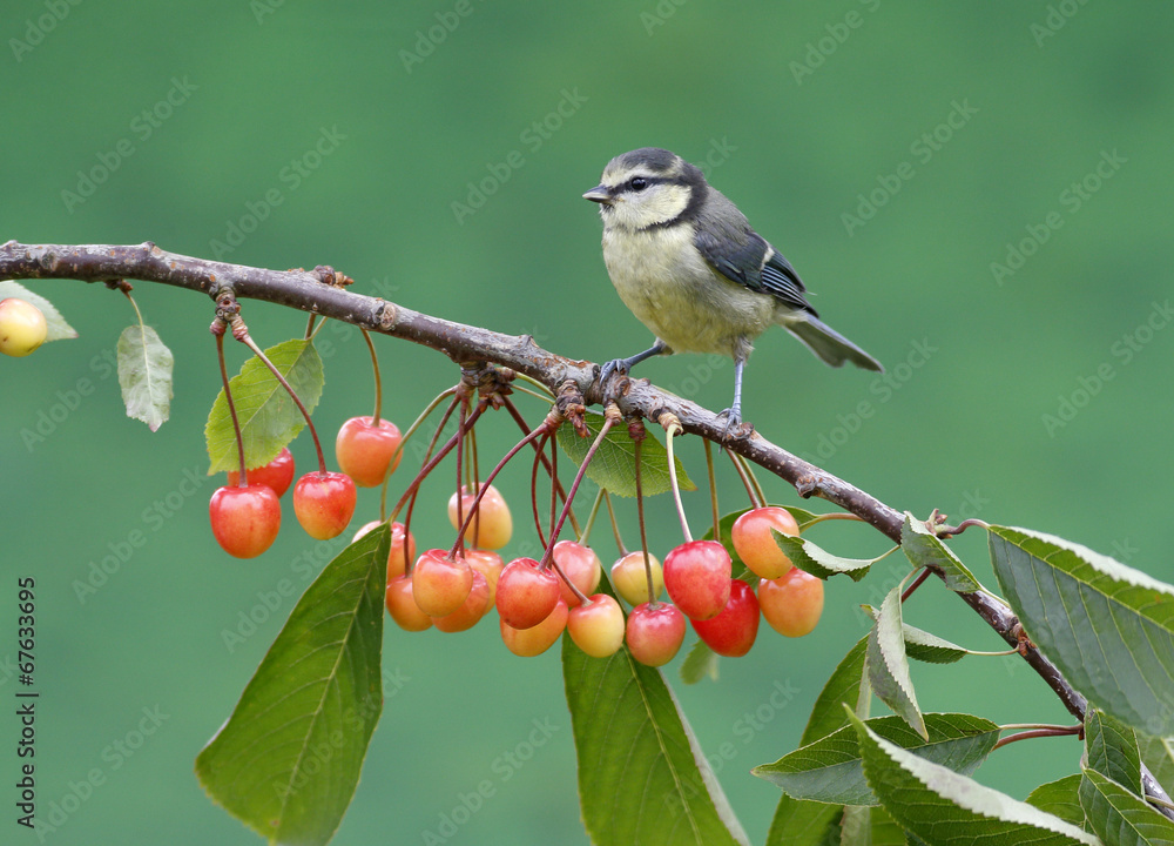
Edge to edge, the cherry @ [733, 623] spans 0.02 metres.
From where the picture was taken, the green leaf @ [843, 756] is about 0.39 metres away.
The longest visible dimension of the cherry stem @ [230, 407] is 0.05 metres.
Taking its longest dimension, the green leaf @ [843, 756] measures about 0.06 metres.
